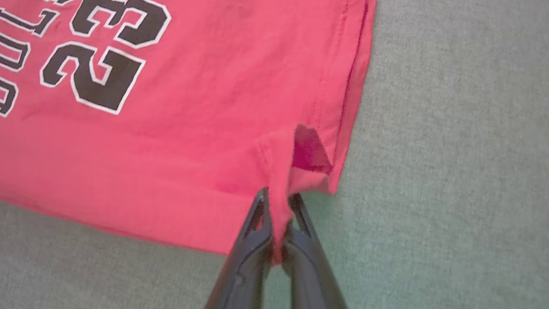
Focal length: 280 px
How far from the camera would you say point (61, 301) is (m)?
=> approximately 0.153 m
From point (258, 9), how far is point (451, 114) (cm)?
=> approximately 14.7 cm
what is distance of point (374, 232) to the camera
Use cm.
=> approximately 15.0 cm
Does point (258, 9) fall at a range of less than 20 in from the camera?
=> yes
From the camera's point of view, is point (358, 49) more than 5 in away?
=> yes
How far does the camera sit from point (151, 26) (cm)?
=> approximately 20.2 cm
